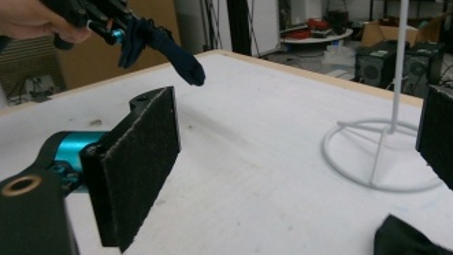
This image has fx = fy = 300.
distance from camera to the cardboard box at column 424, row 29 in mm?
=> 2356
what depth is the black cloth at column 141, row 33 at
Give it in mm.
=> 332
